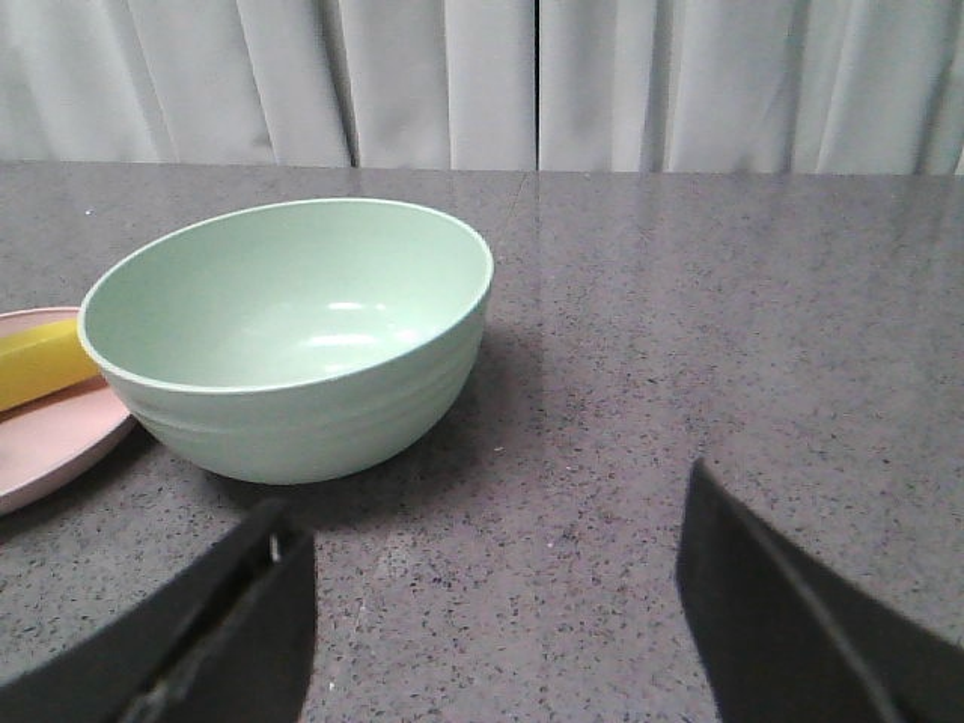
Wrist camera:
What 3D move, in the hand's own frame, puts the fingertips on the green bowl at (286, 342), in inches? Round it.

Move 5 in left, 4 in down and 13 in forward.

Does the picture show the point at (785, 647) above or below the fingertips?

The point at (785, 647) appears below the fingertips in the picture.

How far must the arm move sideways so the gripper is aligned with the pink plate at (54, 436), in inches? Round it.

My estimate is 10 in left.

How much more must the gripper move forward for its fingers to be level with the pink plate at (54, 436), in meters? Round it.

Roughly 0.28 m ahead of the tips.

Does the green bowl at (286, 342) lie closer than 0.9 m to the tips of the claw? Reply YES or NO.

YES.

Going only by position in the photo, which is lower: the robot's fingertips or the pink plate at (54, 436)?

In the photo, the robot's fingertips appear lower than the pink plate at (54, 436).

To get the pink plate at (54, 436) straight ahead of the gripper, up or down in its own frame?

It's down.

